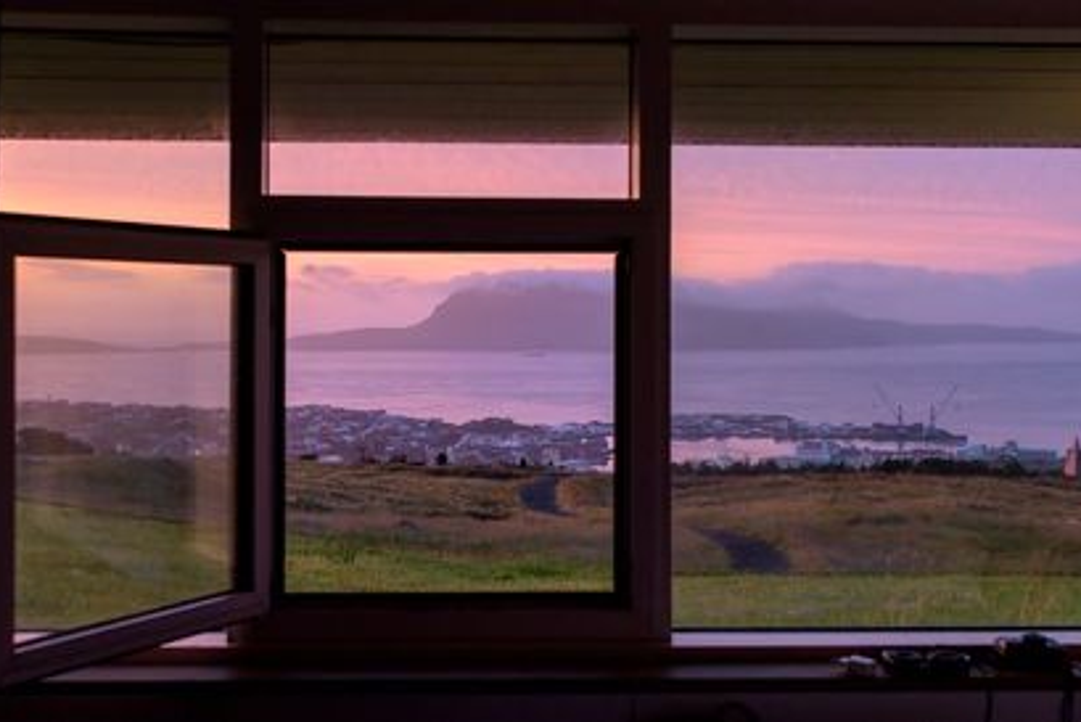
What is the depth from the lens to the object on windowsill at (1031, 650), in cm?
291.6
